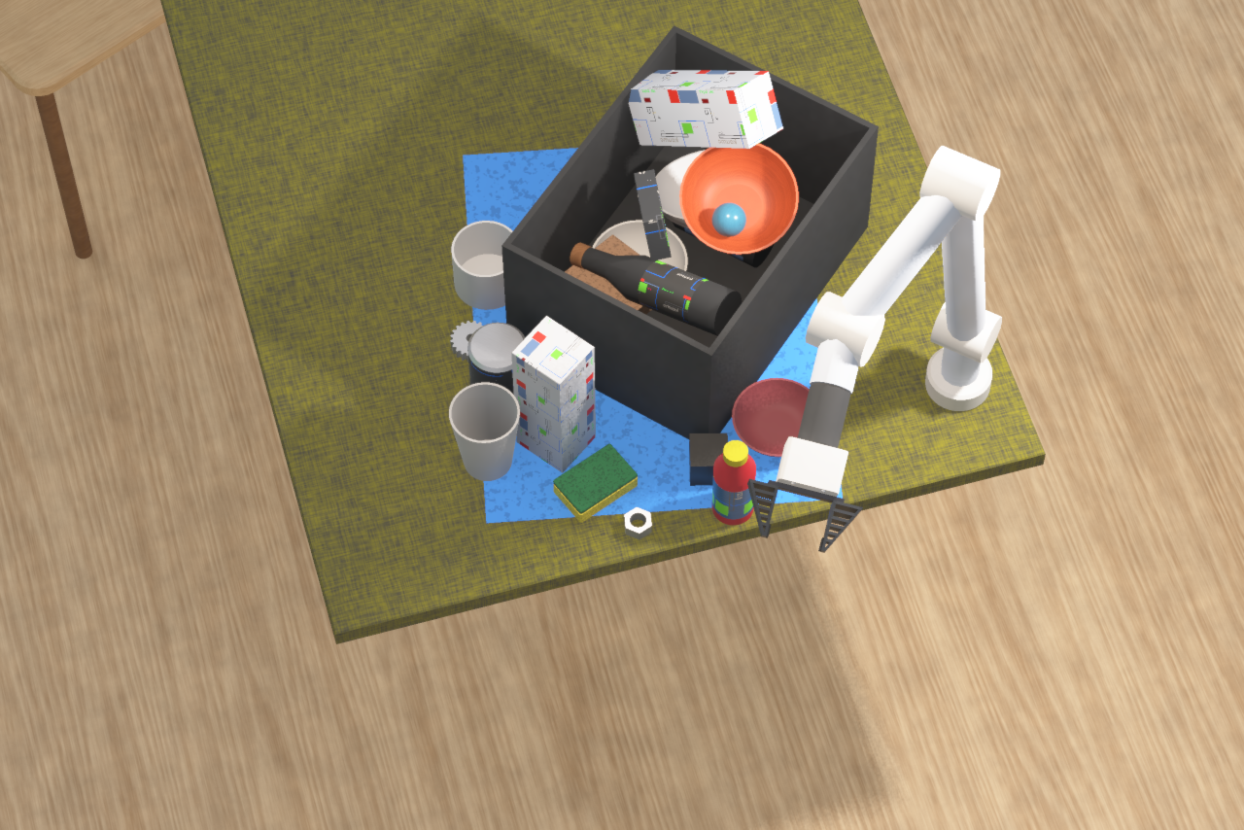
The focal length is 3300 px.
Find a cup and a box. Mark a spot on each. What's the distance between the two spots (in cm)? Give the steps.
Cup: at (485, 429), depth ≈ 411.9 cm
Box: at (652, 215), depth ≈ 405.0 cm
Difference across the image ≈ 33.5 cm
Depth difference = 411.9 - 405.0 = 6.9 cm
Straight-line distance = √(difference across the image² + depth difference²) = √(33.5² + 6.9²) = 34.2 cm
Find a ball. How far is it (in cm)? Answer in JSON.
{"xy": [729, 220], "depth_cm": 408.2}
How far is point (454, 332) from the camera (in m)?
4.206
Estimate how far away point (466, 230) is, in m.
4.223
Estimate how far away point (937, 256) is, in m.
4.284
